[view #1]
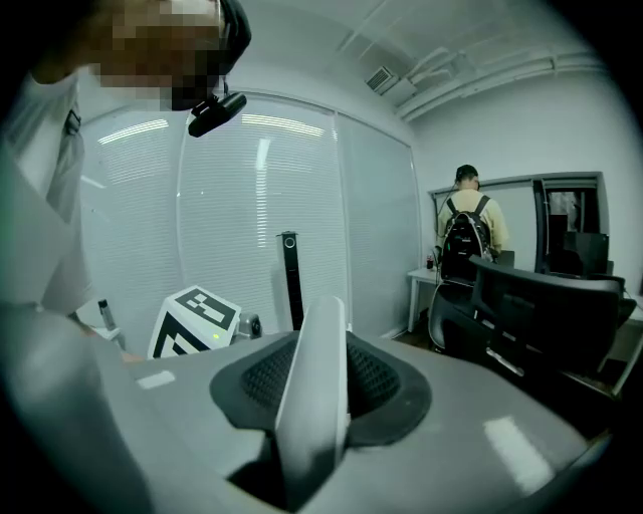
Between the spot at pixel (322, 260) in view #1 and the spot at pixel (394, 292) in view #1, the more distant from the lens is the spot at pixel (394, 292) in view #1.
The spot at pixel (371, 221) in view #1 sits 4 feet from the camera.
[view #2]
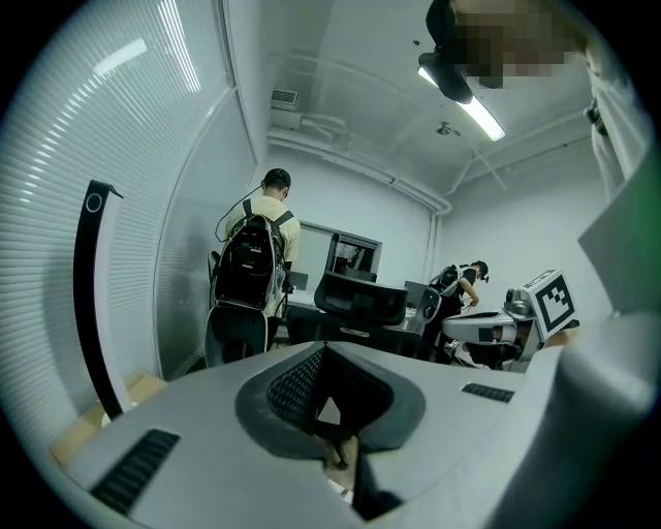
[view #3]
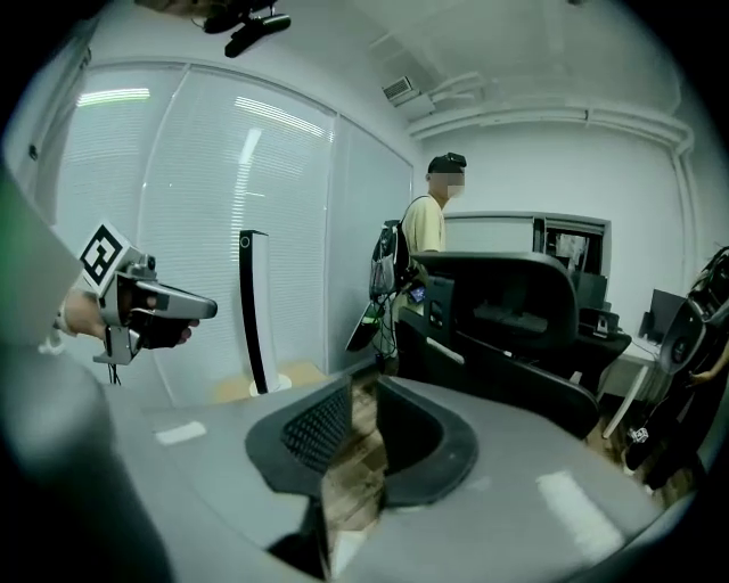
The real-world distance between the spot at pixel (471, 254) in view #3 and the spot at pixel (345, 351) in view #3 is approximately 5 feet.
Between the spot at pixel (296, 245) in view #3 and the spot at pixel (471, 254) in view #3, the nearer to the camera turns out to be the spot at pixel (471, 254) in view #3.
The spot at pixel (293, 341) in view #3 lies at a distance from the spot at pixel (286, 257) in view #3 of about 2 feet.
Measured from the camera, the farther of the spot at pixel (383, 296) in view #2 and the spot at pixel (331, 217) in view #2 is the spot at pixel (331, 217) in view #2.
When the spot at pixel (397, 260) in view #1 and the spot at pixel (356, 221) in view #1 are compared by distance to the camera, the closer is the spot at pixel (356, 221) in view #1.
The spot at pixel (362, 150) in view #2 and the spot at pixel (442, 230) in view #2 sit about 7 feet from each other.
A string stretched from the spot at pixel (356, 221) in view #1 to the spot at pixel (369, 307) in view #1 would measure 3 feet.
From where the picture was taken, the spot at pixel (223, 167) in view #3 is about 2 feet away.
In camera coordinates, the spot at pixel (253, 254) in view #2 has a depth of 2 feet.
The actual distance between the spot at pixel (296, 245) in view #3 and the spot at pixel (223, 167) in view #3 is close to 2 feet.
